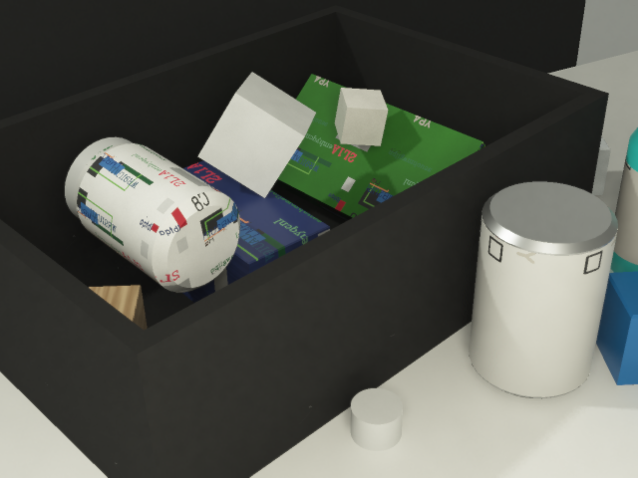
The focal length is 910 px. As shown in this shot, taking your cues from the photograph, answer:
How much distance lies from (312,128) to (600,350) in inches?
10.63

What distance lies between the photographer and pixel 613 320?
548 mm

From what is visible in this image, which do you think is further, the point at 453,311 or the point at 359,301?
the point at 453,311

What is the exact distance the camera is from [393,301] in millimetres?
526

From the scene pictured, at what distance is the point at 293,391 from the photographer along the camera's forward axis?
1.610 ft

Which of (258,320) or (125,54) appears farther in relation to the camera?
(125,54)

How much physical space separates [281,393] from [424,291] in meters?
0.115

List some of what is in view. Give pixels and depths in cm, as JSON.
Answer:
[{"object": "jar", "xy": [153, 213], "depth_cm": 50.5}, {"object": "can", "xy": [540, 288], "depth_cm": 49.3}, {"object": "cube", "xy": [361, 117], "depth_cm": 63.3}]

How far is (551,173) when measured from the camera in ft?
1.974

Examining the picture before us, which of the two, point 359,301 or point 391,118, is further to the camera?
point 391,118

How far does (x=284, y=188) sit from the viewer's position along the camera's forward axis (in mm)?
743

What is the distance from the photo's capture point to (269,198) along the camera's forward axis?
0.598m

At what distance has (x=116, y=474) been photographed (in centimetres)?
48.2

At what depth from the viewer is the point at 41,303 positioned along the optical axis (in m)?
0.461

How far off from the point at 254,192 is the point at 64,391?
7.34 inches

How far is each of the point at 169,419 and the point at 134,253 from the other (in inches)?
4.81

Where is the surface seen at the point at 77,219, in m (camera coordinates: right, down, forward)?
(-0.174, -0.014, 0.656)

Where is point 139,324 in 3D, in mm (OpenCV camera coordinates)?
(-111, 52, 561)
